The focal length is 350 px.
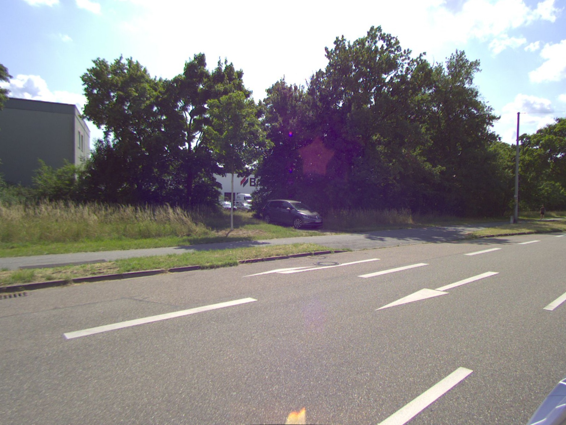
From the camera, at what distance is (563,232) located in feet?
74.9

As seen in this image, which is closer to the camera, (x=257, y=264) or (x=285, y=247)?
(x=257, y=264)

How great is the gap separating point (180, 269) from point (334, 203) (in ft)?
61.0

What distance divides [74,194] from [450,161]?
34.3 metres

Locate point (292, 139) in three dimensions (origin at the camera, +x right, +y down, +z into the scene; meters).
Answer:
(0.79, -5.55, 27.55)

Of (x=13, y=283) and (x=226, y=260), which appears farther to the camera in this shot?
(x=226, y=260)

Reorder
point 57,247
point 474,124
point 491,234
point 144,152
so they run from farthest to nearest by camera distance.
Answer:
point 474,124
point 144,152
point 491,234
point 57,247

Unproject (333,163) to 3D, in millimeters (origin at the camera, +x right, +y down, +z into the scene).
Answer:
(3739, -3517, 25991)

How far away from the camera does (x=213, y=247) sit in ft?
40.4

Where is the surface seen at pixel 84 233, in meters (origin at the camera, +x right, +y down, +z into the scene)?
(-7.03, 0.73, 12.55)

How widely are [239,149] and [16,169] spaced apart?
23.4m

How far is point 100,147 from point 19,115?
9.30 metres

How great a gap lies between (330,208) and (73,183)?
1881 centimetres

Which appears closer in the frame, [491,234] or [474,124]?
[491,234]

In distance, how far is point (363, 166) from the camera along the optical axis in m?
25.9

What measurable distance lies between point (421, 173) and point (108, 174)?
2853 cm

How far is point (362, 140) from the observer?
2750cm

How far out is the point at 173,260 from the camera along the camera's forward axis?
931 centimetres

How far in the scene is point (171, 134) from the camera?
23.8 metres

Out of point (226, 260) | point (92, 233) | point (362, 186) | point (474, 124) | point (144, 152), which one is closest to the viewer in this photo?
point (226, 260)

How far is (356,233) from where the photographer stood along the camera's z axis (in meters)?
18.6

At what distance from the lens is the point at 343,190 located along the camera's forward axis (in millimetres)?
25863

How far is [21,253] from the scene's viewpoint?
393 inches
